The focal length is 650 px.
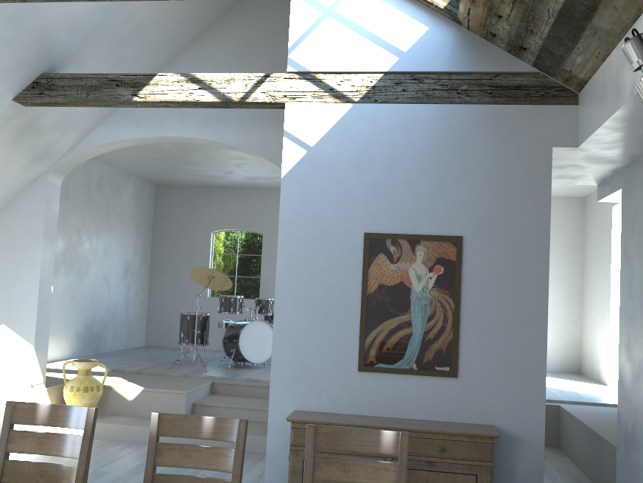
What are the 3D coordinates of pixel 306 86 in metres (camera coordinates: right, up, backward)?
(-0.12, 1.22, -5.17)

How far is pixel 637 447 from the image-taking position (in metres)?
4.81

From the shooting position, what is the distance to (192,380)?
799 centimetres

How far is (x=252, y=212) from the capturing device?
1178 cm

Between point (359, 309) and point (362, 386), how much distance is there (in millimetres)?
579

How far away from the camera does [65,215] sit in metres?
9.04

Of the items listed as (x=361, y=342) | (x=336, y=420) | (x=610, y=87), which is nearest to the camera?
(x=610, y=87)

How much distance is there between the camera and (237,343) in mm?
9113

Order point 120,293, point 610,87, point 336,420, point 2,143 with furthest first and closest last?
1. point 120,293
2. point 2,143
3. point 336,420
4. point 610,87

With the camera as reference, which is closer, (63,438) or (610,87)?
(63,438)

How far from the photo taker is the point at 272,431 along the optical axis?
4.95m

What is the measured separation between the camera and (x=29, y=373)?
6630mm

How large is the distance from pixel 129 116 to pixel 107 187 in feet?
12.5

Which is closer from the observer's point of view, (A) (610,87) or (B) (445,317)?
(A) (610,87)

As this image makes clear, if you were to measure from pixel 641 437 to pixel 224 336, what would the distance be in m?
6.09

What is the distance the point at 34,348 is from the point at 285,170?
137 inches

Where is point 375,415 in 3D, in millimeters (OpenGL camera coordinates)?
(401, -1297, -4853)

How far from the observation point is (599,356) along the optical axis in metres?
9.64

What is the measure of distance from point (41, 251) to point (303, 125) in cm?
332

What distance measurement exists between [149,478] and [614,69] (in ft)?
11.4

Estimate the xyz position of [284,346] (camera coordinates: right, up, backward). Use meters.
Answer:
(-0.28, -0.80, -4.99)

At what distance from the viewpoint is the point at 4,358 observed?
6.68 metres

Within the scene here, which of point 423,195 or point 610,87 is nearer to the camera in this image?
point 610,87
